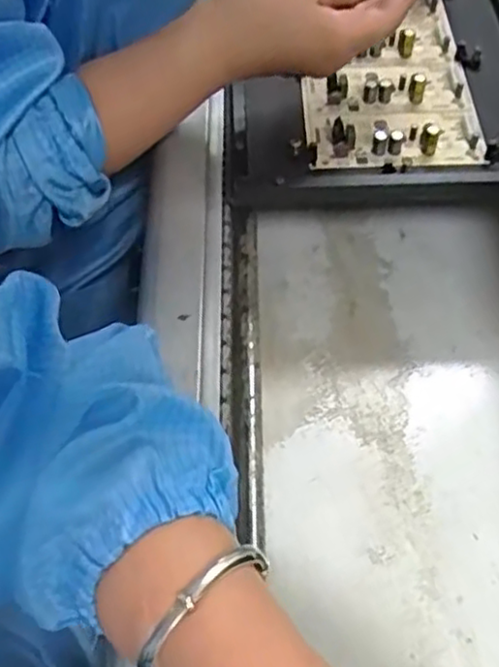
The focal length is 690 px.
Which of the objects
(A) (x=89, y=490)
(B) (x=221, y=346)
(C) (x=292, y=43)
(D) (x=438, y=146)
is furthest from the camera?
(D) (x=438, y=146)

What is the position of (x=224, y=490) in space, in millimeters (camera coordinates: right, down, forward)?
(-11, 68, 298)

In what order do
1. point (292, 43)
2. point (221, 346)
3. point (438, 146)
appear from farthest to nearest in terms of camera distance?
point (438, 146)
point (292, 43)
point (221, 346)

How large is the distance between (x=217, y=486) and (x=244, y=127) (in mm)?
300

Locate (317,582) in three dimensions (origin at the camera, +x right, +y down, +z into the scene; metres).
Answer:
(0.042, 0.153, 0.419)

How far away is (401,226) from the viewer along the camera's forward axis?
58.8 centimetres

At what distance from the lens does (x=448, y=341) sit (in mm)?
529

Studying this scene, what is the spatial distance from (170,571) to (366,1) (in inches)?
15.54

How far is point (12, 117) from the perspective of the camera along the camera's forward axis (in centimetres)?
41.3

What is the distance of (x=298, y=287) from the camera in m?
0.56

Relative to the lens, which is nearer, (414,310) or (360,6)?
(360,6)

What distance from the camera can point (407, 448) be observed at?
473mm

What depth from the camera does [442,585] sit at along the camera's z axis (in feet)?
1.37

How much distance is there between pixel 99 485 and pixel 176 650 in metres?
0.07

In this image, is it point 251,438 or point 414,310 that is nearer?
point 251,438

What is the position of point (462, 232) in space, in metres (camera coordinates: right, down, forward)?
(0.181, -0.086, 0.585)

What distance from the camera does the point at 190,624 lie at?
0.24 m

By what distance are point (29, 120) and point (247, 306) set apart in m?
0.19

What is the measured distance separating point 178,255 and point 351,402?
0.17 metres

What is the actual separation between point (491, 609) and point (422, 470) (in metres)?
0.10

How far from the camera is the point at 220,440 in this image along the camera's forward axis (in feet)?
0.99

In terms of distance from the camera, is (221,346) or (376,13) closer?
(221,346)

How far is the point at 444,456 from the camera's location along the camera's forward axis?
0.47 metres
